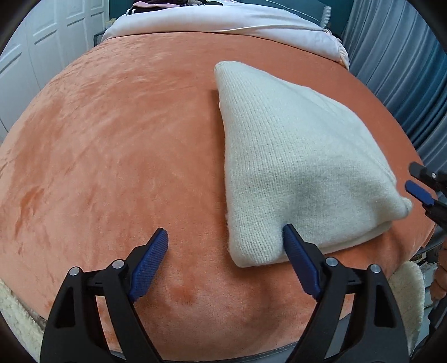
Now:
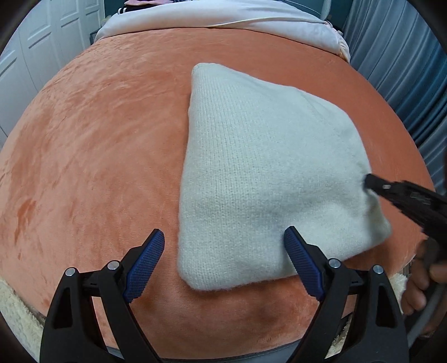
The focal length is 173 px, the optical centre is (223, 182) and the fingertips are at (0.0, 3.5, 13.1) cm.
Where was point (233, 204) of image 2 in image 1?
[286, 172]
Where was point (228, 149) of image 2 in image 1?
[272, 126]
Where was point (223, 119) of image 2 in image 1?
[260, 103]
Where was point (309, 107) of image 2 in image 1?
[324, 105]
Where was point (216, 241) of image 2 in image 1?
[275, 210]
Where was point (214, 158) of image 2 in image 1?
[259, 135]
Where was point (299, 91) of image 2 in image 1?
[312, 91]
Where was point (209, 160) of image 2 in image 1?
[255, 138]
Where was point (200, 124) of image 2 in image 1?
[238, 111]
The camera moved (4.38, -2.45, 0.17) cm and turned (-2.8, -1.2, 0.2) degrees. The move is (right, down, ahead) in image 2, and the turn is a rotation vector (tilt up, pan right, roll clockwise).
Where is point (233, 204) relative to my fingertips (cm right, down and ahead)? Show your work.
In image 1: (286, 172)
Lens distortion: small
Without the rotation = (286, 172) rotated by (2.8, 1.2, -0.2) degrees = (290, 163)
Parallax in x = 290 − 233 = 57 px
Pixels from centre = 290 − 223 = 67 px
Depth = (focal length × move right − pixels from centre × move ahead) ÷ parallax = (173 × 4.38 − 67 × 0.17) ÷ 57 = (757.74 − 11.39) ÷ 57 = 746.35 ÷ 57 = 13.1 cm
Right of the camera = (x − centre x) × depth ÷ focal length = (233 − 223) × 13.1 ÷ 173 = 0.8 cm
Down from the camera = (y − centre y) × depth ÷ focal length = (204 − 182) × 13.1 ÷ 173 = 1.7 cm
Offset = (right, down, depth) − fingertips = (0.8, 1.7, 13.1) − (0.0, 3.5, 13.1) = (0.8, -1.8, 0.0) cm
Would the fingertips close on that exact spot? maybe
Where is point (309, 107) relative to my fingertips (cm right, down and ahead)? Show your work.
In image 1: (324, 105)
Lens distortion: too large to triangulate
Depth by eye ≈ 19.6 cm
Right of the camera ≈ 11.5 cm
Down from the camera ≈ -10.1 cm
Offset = (right, down, depth) − fingertips = (11.5, -10.1, 19.6) − (0.0, 3.5, 13.1) = (11.5, -13.6, 6.5) cm
Would the fingertips close on that exact spot? no
